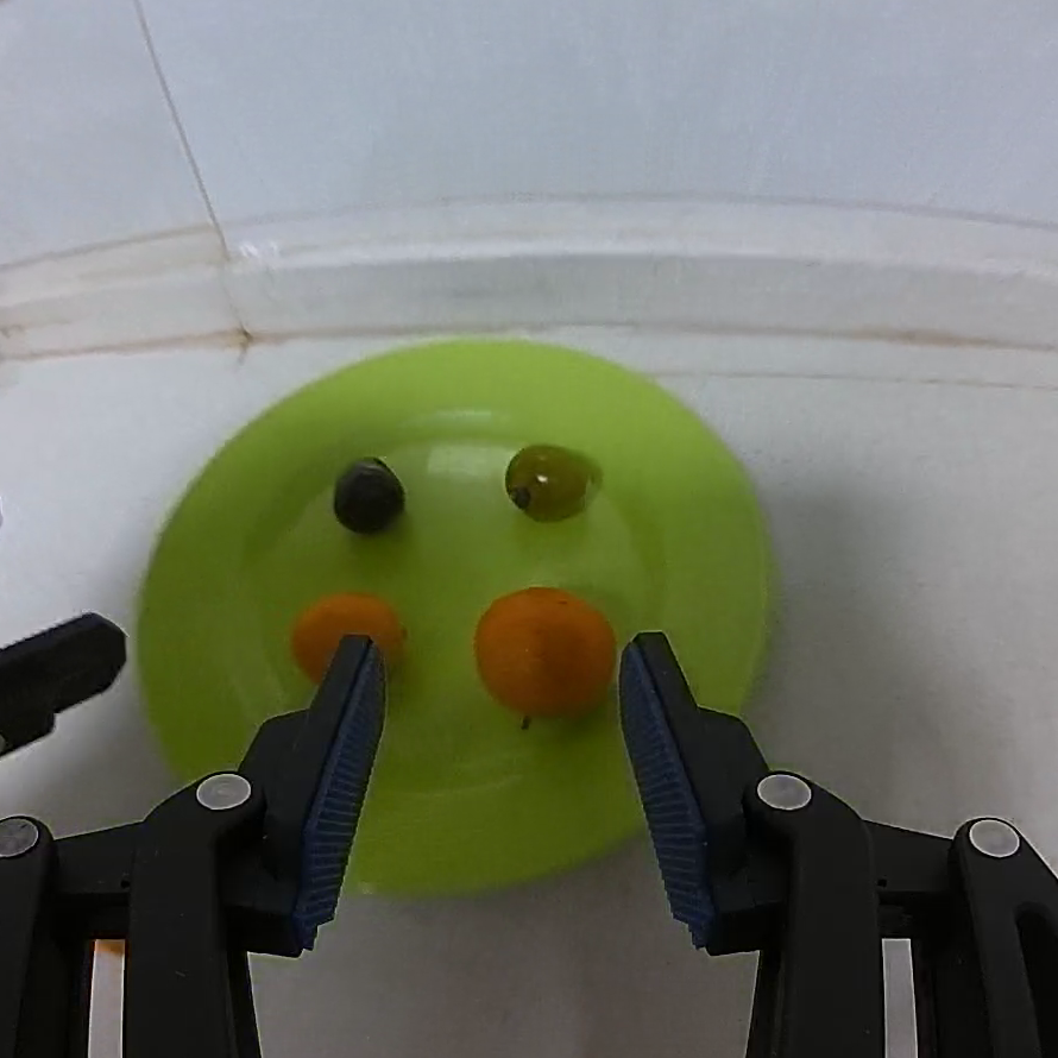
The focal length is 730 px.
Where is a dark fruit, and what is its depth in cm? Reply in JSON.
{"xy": [369, 499], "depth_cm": 25.4}
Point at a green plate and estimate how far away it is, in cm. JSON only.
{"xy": [474, 800], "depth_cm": 19.3}
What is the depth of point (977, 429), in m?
0.269
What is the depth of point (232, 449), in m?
0.288
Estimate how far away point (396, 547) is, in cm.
26.4
